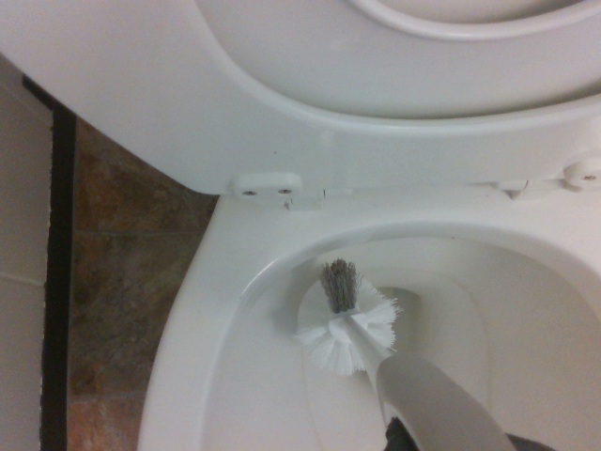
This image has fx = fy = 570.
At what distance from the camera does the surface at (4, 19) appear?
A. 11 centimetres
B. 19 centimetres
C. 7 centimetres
B.

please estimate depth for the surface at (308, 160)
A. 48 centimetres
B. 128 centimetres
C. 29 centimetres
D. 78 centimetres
C.

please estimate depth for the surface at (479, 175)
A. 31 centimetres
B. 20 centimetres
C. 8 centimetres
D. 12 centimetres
A.

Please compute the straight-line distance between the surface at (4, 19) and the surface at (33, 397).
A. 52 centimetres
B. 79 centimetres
A.

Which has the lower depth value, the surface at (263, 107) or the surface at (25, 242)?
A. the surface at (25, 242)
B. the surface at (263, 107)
B.

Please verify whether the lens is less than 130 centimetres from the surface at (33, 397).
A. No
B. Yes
B.

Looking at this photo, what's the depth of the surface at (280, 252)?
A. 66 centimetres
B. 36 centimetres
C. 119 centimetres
B.

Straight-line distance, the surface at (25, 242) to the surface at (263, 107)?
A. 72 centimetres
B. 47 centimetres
B.

